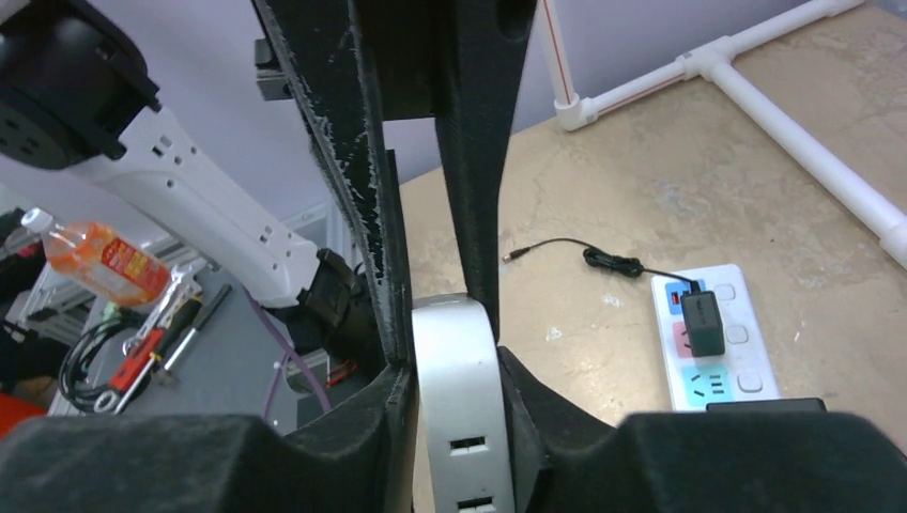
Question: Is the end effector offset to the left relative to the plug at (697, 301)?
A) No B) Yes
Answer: B

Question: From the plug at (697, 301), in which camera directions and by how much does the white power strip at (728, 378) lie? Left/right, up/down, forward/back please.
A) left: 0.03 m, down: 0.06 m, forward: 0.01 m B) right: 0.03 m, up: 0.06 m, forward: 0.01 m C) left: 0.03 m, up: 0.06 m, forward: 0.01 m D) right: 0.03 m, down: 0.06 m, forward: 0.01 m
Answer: D

